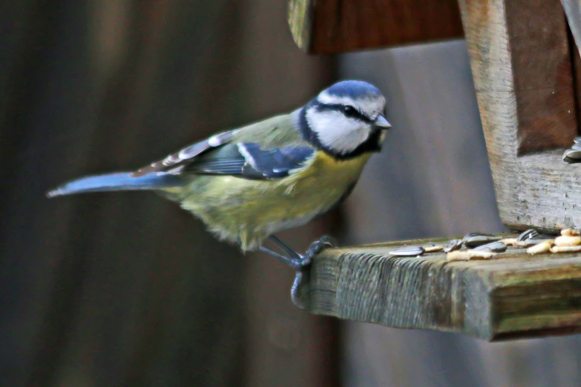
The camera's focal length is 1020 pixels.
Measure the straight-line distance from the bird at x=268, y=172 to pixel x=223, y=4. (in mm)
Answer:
66 millimetres
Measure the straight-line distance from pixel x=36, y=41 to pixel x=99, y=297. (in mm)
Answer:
85 millimetres
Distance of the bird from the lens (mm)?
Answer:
326 millimetres
